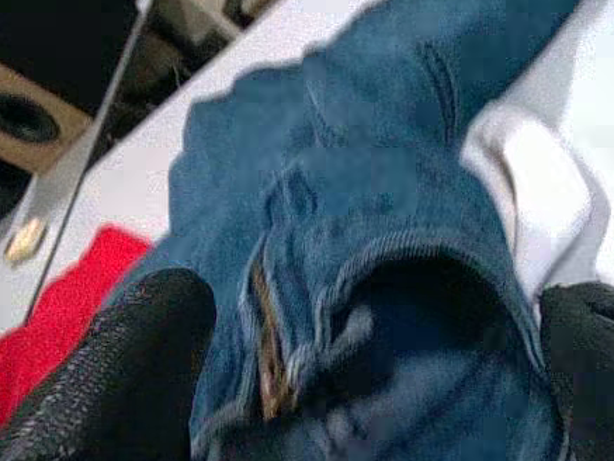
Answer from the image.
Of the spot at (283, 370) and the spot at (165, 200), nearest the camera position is the spot at (283, 370).
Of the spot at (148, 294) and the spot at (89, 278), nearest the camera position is the spot at (148, 294).
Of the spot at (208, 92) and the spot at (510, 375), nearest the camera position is the spot at (510, 375).
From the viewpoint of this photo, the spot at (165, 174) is fifty-one centimetres away.
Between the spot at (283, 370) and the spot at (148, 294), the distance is four centimetres.
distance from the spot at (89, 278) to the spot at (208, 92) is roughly twenty centimetres
